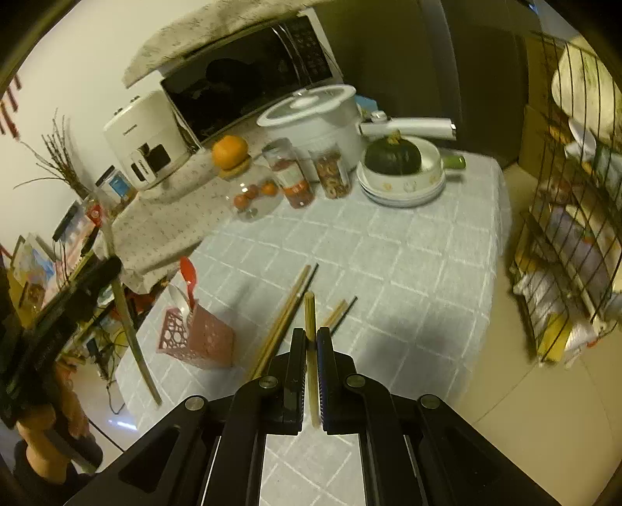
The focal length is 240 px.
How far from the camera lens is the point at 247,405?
0.061m

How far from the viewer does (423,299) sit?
0.299m

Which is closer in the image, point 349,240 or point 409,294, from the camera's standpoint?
point 409,294

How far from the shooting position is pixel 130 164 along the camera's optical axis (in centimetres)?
52.1

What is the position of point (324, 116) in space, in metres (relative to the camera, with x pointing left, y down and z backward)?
(-0.022, -0.295, -0.382)

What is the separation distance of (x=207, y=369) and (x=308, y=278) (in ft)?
0.752

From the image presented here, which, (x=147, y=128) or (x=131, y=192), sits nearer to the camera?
(x=147, y=128)

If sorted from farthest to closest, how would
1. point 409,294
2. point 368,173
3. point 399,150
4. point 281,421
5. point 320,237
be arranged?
point 320,237
point 368,173
point 399,150
point 409,294
point 281,421

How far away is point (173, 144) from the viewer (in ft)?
1.852

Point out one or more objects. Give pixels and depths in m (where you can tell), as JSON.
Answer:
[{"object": "grey checked tablecloth", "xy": [408, 268], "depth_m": 0.331}, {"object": "red plastic spoon", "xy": [187, 272], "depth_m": 0.284}, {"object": "pink perforated plastic utensil holder", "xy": [194, 337], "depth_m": 0.280}, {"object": "single pale wooden chopstick", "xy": [310, 311]}]

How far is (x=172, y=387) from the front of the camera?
0.349 meters

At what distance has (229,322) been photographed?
388 millimetres

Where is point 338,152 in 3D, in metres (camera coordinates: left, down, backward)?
(-0.049, -0.228, -0.409)

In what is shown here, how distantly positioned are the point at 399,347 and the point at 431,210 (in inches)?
9.72

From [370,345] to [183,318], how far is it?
10.27 inches

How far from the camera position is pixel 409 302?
304mm

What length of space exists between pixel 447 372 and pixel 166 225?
841 mm

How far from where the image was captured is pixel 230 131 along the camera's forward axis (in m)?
0.586
